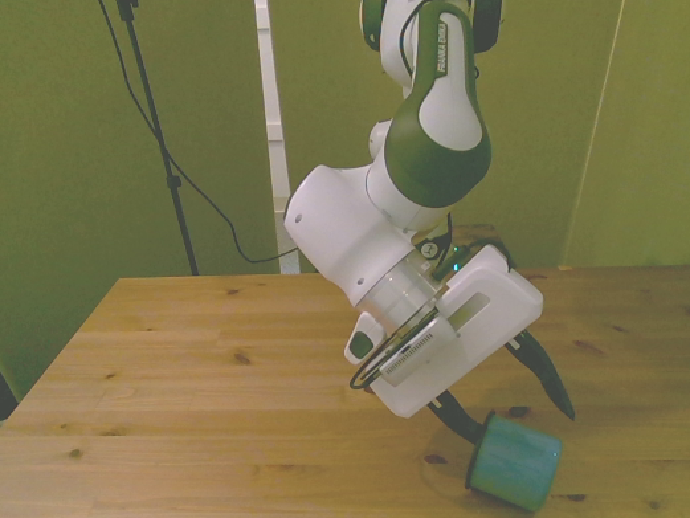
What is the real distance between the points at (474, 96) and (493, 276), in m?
0.173
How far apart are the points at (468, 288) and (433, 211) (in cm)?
8.4
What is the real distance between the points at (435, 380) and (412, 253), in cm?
13.1
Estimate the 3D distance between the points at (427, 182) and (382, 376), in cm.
21.0
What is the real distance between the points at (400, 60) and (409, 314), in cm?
31.4
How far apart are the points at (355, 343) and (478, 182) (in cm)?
19.8
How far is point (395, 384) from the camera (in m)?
0.550
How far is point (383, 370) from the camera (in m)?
0.553
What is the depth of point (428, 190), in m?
0.462
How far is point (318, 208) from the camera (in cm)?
49.4
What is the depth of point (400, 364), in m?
0.541
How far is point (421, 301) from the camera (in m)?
0.486
